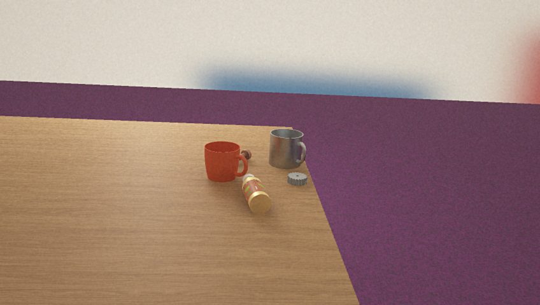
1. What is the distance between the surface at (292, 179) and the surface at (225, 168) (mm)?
170 millimetres
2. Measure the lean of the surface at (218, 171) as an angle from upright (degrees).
8°
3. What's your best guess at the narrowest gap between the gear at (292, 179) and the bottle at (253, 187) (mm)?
95 millimetres
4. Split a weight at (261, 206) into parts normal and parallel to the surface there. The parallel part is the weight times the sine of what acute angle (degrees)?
90°
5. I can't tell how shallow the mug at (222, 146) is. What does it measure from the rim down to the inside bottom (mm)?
75 millimetres
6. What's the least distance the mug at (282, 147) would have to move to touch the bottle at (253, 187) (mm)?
158 millimetres
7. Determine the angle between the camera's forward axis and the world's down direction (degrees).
71°
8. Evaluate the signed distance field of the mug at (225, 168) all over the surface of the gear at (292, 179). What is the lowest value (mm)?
108 millimetres
